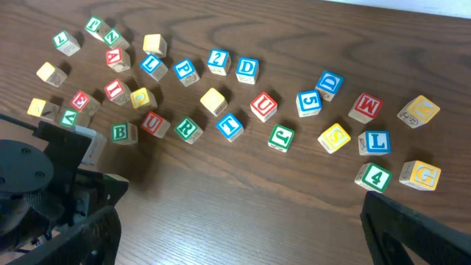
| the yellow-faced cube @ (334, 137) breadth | 3.6 centimeters |
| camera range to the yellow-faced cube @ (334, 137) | 33.4 centimeters |
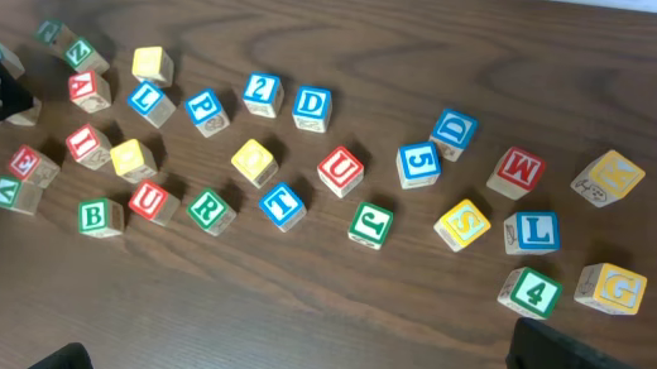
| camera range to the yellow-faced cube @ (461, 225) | 33.2 centimeters |
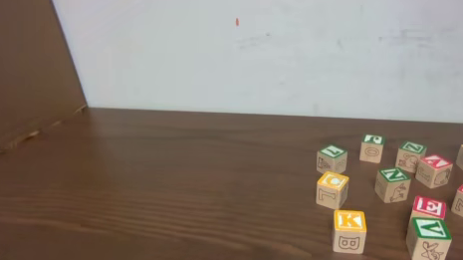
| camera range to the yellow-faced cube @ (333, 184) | 37.0 centimeters |
